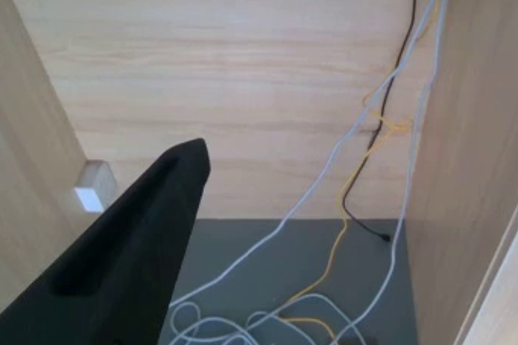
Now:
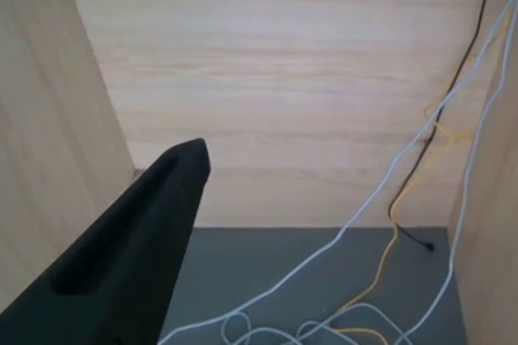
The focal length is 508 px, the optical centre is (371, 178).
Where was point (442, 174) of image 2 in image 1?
[394, 165]
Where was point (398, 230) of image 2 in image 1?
[351, 221]
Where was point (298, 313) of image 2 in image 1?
[247, 303]
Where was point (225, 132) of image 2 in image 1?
[173, 123]
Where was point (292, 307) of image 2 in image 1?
[243, 297]
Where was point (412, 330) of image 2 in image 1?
[358, 320]
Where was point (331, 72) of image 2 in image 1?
[272, 61]
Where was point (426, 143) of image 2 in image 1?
[373, 134]
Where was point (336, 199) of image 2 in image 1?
[290, 190]
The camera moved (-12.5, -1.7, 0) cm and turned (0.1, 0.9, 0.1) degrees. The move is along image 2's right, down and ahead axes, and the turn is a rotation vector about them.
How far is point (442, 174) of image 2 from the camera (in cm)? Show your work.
Same point in image 1: (394, 165)
Lens distortion: small
Corrected for the turn = (394, 165) rotated by (-0.1, -0.9, -0.1) degrees = (386, 166)
Shift in x = 386 - 442 = -56 px
Pixels from centre = 386 - 371 = 15 px
Depth = (focal length * move right - pixels from centre * move ahead) / shift = (508 * (-12.5) - 15 * 0) / (-56) = (-6350 - 0) / (-56) = -6350 / (-56) = 113.4 cm
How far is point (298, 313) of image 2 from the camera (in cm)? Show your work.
Same point in image 1: (247, 303)
Lens distortion: small
Corrected for the turn = (247, 303) rotated by (-0.1, -0.9, -0.1) degrees = (239, 305)
Shift in x = 239 - 298 = -59 px
Pixels from centre = 239 - 371 = -132 px
Depth = (focal length * move right - pixels from centre * move ahead) / shift = (508 * (-12.5) - (-132) * 0) / (-59) = (-6350 - 0) / (-59) = -6350 / (-59) = 107.6 cm
